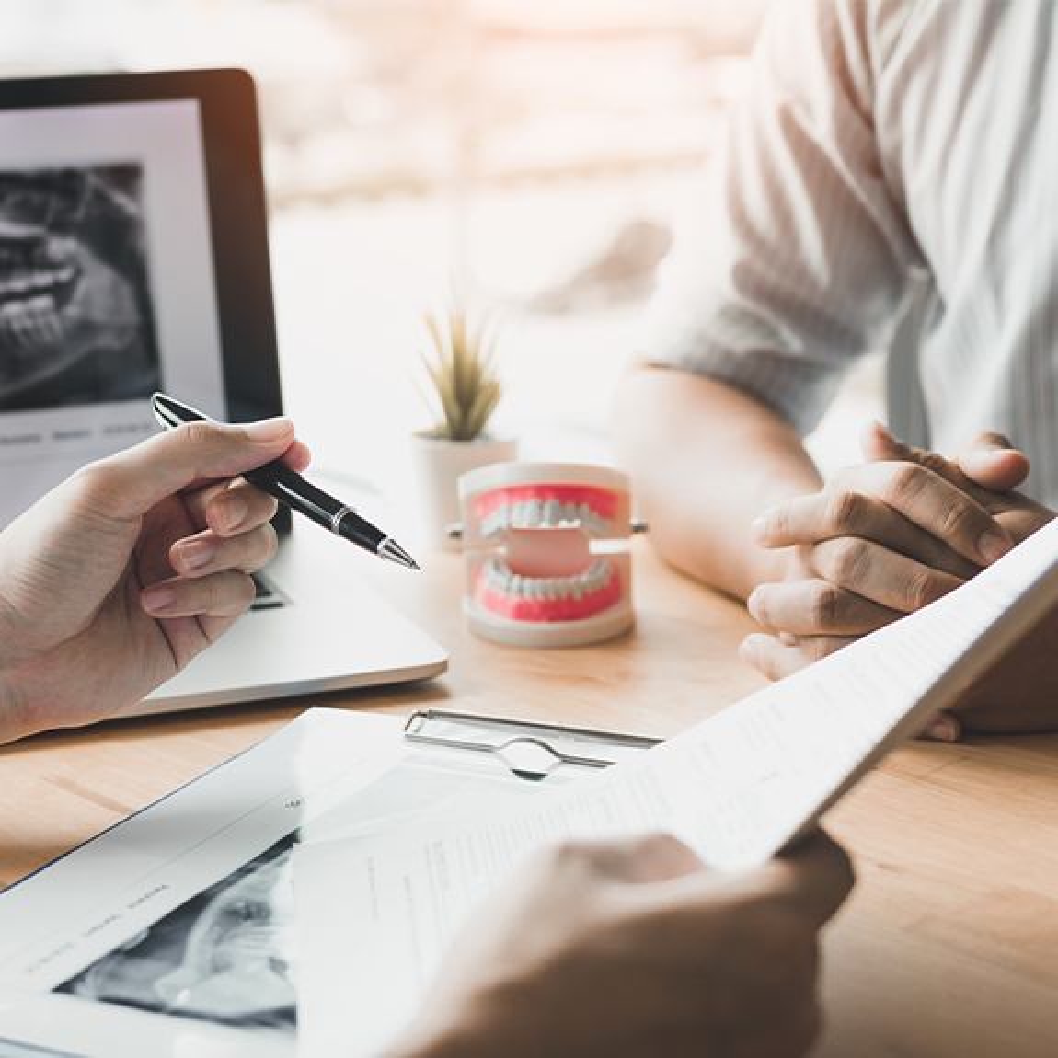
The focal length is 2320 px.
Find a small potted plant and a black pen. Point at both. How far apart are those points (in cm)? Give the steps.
Small potted plant: at (457, 416), depth ≈ 135.8 cm
Black pen: at (299, 492), depth ≈ 103.2 cm
Difference in the image plane ≈ 7.8 cm
Depth difference = 135.8 - 103.2 = 32.6 cm
Total distance = √(difference in the image plane² + depth difference²) = √(7.8² + 32.6²) = 33.5 cm
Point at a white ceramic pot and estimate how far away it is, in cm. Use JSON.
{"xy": [446, 479], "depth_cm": 133.9}
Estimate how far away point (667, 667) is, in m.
1.147
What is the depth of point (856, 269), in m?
1.460
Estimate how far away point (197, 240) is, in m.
1.294
